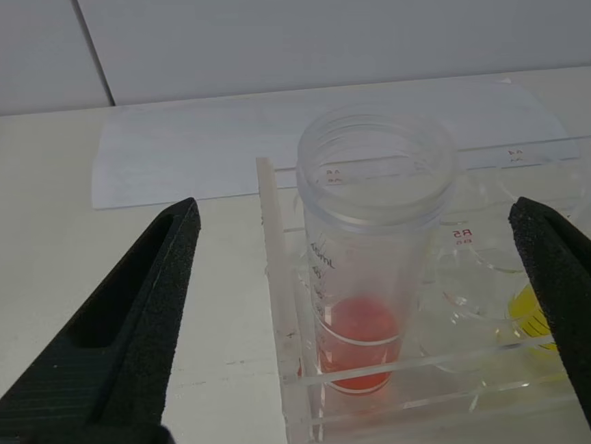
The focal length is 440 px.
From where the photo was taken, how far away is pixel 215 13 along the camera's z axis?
11.87 inches

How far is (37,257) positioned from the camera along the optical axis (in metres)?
0.237

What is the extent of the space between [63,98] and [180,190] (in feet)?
0.459

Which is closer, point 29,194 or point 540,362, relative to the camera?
point 540,362

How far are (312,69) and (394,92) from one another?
0.214ft

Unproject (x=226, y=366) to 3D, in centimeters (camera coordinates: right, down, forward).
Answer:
(-2.9, 6.2, 19.1)

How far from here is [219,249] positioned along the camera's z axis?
0.236 meters

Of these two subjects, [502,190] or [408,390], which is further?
[502,190]

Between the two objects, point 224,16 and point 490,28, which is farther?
point 490,28

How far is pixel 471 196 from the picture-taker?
252 mm

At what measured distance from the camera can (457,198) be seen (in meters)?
0.253

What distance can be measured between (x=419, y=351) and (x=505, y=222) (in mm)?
98

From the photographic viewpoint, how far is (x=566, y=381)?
176 mm

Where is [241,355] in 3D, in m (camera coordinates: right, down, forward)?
(-0.023, 0.059, 0.194)

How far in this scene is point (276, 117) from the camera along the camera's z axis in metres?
0.314

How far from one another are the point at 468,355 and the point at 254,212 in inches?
5.32

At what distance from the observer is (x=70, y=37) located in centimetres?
30.1

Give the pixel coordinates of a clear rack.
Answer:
(436, 380)
